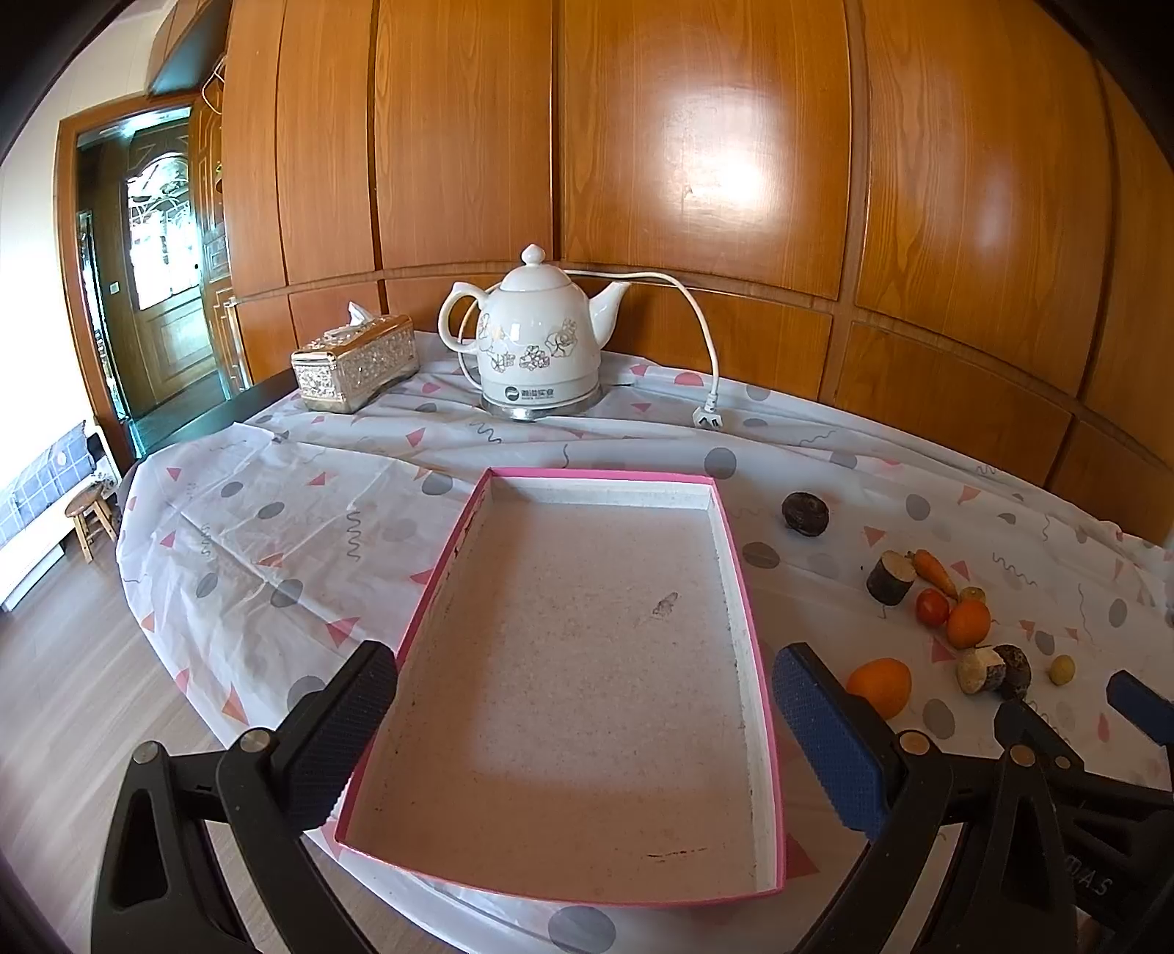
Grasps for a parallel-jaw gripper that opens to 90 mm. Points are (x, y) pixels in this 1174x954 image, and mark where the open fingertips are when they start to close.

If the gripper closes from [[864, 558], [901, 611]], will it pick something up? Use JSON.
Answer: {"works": true}

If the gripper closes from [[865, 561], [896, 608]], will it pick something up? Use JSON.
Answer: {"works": true}

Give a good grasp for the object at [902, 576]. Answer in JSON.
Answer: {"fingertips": [[861, 564], [916, 602]]}

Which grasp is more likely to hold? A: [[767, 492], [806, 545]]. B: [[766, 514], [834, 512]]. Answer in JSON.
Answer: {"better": "B", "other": "slips"}

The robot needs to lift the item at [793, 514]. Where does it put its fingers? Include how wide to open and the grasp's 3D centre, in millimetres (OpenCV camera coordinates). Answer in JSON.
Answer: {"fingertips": [[770, 504], [838, 528]], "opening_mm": 64, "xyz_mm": [188, 4, 352]}

